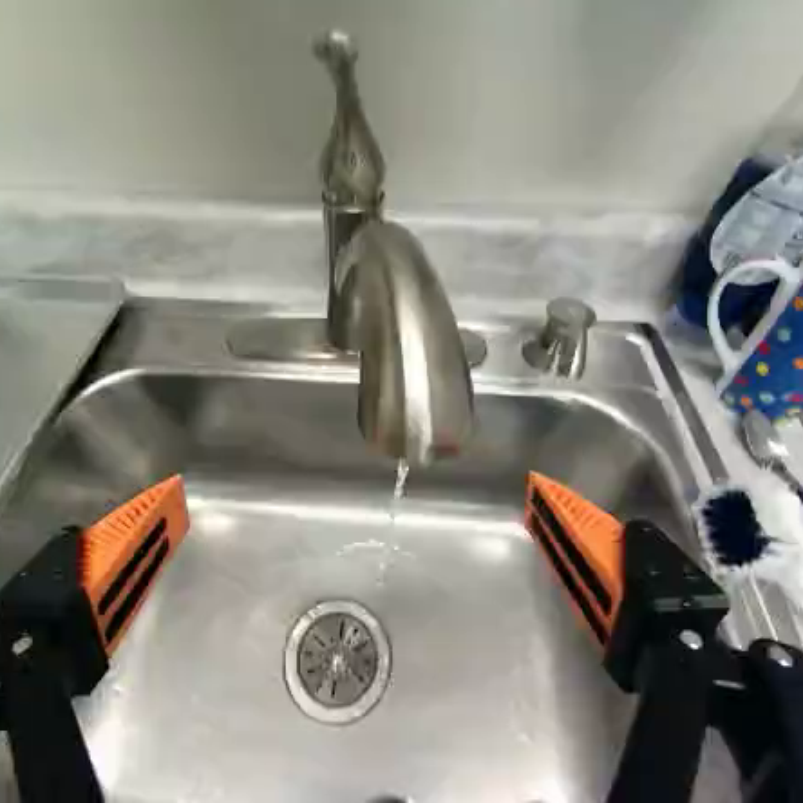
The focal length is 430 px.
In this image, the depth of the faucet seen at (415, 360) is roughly 6.9in.
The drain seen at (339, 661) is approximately 4.4in in width.
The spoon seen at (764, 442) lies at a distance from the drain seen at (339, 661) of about 17.6in.
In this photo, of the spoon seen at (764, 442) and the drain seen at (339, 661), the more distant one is the drain.
